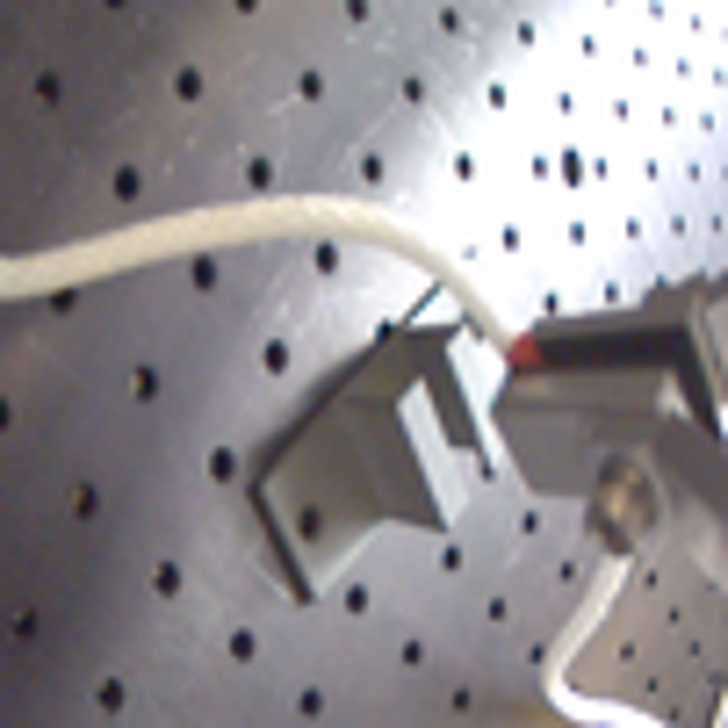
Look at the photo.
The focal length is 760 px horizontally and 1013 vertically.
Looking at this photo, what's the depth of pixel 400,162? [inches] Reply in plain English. Pixel 400,162 sits about 8.3 in away.
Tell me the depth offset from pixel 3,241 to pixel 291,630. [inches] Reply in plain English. It's 1.6 in farther away.
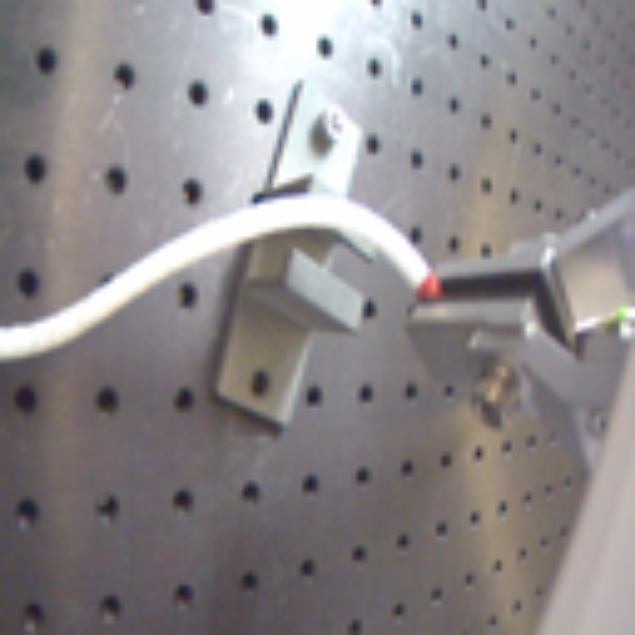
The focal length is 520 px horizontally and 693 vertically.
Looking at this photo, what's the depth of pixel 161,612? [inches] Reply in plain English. Pixel 161,612 sits about 6.1 in away.
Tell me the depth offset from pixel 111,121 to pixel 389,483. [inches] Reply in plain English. It's 2.7 in farther away.
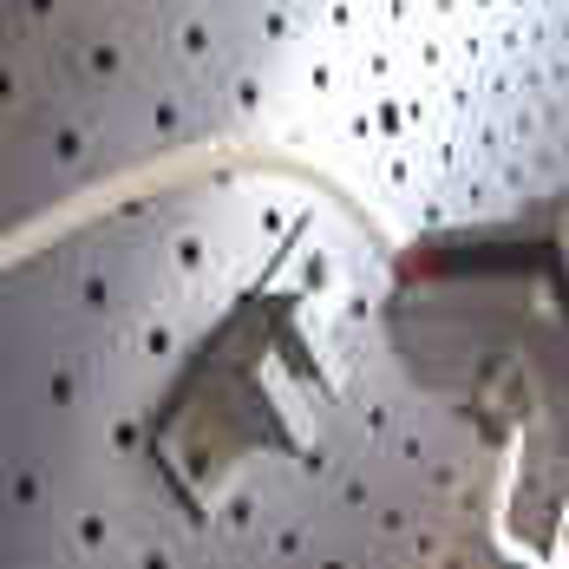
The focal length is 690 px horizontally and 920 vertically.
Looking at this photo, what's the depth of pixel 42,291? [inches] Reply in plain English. Pixel 42,291 sits about 7.6 in away.
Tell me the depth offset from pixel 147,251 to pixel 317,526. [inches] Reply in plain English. It's 1.7 in farther away.
